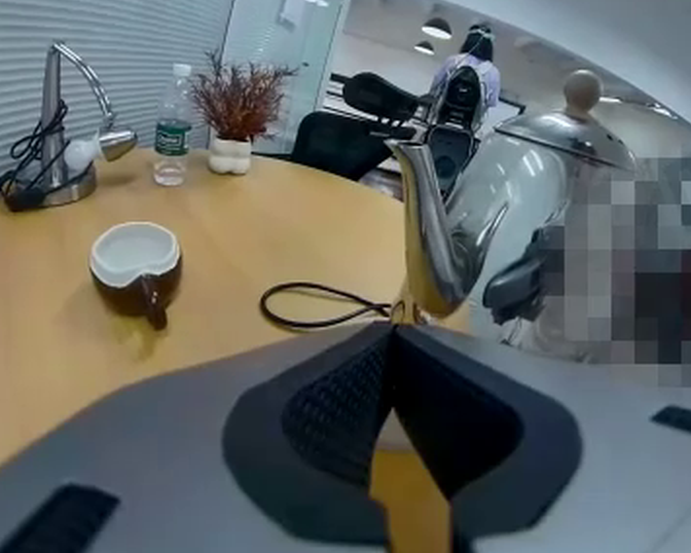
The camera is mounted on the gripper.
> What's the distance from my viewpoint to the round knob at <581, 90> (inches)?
Approximately 4.5 in.
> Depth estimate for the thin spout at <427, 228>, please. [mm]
Approximately 115 mm.
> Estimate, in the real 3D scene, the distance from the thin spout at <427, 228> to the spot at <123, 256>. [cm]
Approximately 31.1 cm.
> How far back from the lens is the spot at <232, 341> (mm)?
Approximately 317 mm.
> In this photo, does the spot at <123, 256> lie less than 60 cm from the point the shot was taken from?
Yes.
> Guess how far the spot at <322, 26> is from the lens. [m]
Approximately 1.916 m.
